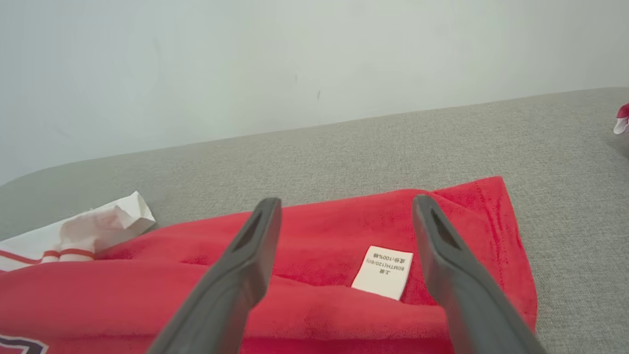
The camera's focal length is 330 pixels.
**Question:** When you look at this photo, can you tell me which of the two, the spot at (281, 76) or the label at (385, 271), is positioned farther away from the camera that took it?
**Answer:** the spot at (281, 76)

**Question:** How far from the camera would you say the spot at (429, 342) is? Use mm. Roughly is fine.
**Answer:** 147 mm

**Question:** Is the plain wall at (264, 31) further back in the scene than the spot at (232, 131)?
**Answer:** no

**Question:** How far from the camera would you say the spot at (244, 179) is? Use mm. Roughly is fine.
**Answer:** 345 mm

